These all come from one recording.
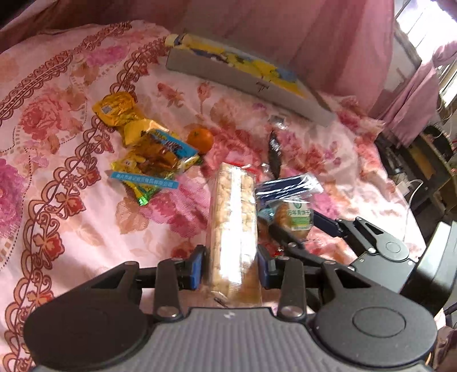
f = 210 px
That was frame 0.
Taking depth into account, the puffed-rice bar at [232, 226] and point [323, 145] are 366 mm apart.
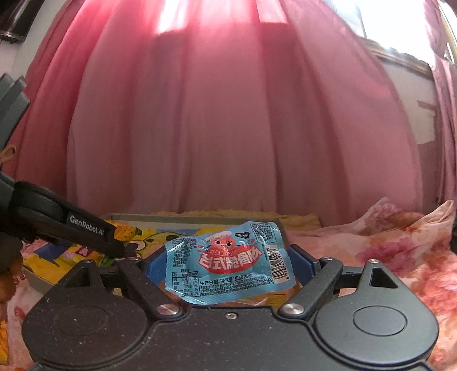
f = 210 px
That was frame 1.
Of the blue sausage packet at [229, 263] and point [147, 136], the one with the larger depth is point [147, 136].
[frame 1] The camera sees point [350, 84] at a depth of 278 mm.
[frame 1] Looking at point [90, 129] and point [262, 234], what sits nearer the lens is point [262, 234].
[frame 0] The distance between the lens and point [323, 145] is 419 mm.
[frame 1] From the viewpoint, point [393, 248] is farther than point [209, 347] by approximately 199 mm.
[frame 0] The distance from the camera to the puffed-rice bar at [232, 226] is 145 mm.
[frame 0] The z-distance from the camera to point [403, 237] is 370 mm.
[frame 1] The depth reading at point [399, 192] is 271 mm.
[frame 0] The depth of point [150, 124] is 247 mm.
